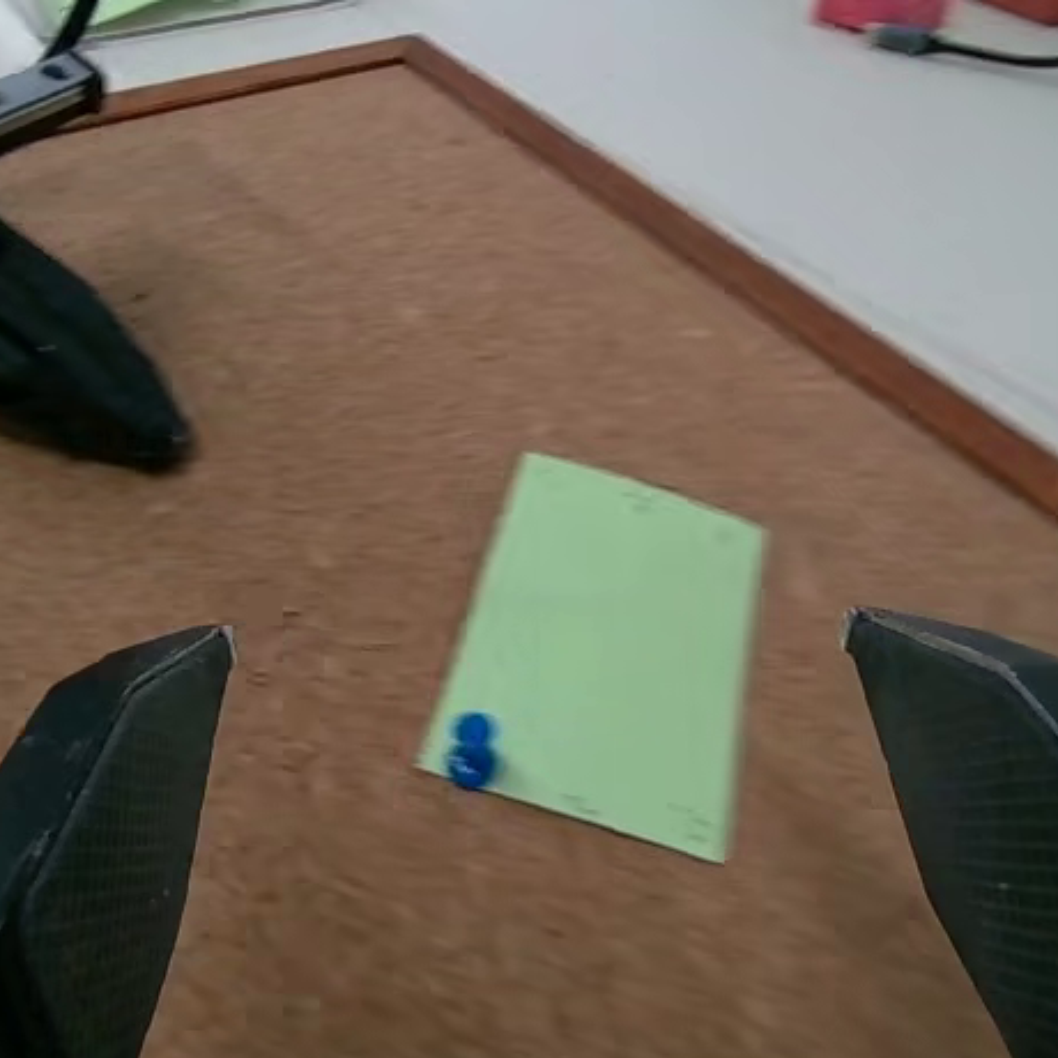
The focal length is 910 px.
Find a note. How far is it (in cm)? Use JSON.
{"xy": [629, 645], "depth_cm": 16.4}
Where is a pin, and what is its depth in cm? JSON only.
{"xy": [470, 753], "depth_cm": 14.3}
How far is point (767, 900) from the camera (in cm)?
13.5
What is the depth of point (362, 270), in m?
0.242
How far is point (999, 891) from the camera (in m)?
0.074
